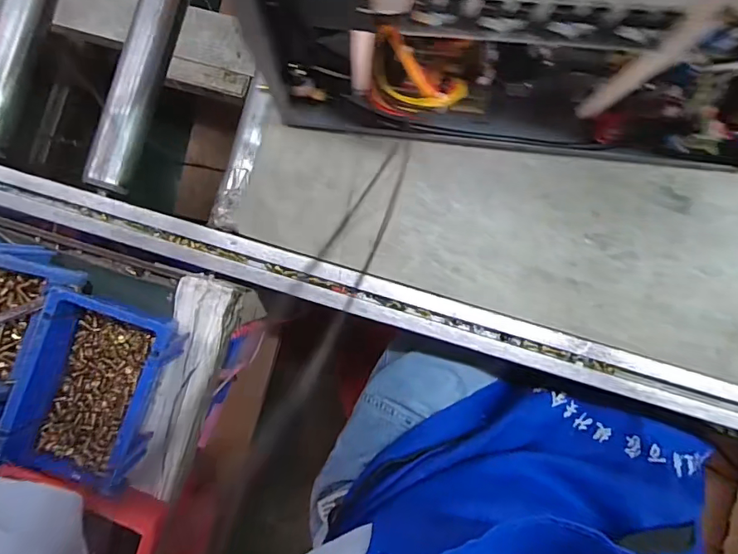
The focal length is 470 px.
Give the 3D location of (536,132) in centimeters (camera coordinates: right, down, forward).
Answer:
(16.3, -14.4, 46.9)

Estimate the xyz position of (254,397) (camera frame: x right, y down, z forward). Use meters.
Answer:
(-0.198, 0.203, 0.805)

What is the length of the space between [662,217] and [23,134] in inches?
47.82

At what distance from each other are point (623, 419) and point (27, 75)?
2.553ft

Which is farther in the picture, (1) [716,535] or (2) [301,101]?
(1) [716,535]

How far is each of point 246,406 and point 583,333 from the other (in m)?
0.550

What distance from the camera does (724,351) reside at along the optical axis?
47.2 centimetres

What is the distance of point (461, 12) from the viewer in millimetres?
315

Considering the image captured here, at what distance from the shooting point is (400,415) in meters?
0.552

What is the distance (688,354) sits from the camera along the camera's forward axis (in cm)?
47.0

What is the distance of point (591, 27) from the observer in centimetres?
31.6

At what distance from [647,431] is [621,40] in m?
0.408

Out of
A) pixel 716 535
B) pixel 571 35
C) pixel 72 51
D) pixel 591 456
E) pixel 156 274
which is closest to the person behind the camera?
pixel 571 35

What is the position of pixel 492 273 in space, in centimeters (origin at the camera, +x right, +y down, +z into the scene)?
(11.8, -0.5, 47.1)

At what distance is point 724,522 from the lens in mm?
896

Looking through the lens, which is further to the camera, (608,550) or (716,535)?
(716,535)

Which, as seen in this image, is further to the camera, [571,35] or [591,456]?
[591,456]

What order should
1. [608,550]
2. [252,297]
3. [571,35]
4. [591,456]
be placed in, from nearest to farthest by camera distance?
1. [608,550]
2. [571,35]
3. [252,297]
4. [591,456]

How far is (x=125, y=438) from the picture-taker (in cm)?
36.4

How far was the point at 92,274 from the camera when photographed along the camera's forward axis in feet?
1.383

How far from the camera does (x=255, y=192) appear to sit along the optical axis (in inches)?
18.06

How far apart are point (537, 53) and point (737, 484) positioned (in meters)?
0.878

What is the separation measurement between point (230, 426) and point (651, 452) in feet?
1.920
